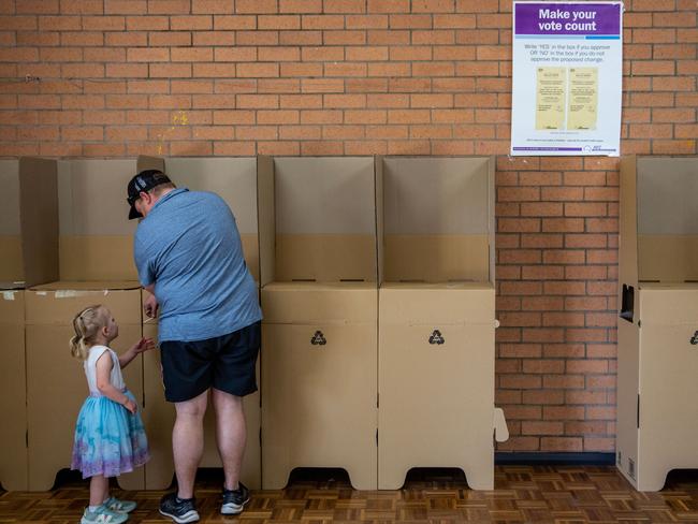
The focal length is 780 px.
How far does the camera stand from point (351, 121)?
3762 mm

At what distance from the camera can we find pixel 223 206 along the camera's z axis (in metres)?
3.08

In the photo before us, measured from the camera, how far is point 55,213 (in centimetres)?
371

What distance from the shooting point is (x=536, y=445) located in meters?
3.82

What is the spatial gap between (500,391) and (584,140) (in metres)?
1.28

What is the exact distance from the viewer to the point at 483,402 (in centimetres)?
337

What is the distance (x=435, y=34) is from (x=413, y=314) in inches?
54.1

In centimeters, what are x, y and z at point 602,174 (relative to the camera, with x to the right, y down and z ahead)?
(122, -42, 375)

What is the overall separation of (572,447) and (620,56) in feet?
6.23

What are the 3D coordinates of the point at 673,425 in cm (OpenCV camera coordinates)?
(141, 71, 339)

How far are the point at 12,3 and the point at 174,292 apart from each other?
1860mm

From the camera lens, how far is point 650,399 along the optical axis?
3.40 m

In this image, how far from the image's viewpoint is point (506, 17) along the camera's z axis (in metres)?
3.71

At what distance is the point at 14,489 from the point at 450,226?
7.52ft

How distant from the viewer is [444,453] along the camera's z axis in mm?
3400

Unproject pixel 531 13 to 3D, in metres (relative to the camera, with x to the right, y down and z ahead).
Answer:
(0.87, -1.18, 3.72)

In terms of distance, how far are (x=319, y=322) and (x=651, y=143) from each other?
1823mm

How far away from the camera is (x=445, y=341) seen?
335cm
